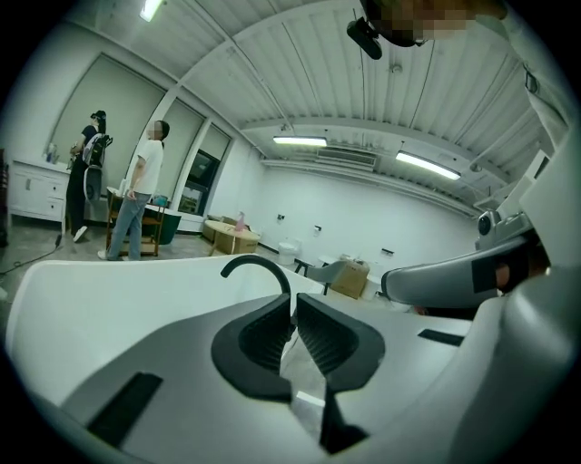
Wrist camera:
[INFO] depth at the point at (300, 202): 11.7 feet
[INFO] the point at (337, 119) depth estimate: 5.8 feet
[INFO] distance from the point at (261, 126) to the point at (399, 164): 9.5 feet
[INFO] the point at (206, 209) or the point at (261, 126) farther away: the point at (206, 209)
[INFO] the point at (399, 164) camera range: 7.3 feet
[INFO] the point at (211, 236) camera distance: 8.6 feet
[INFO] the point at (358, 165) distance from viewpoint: 8.3 feet
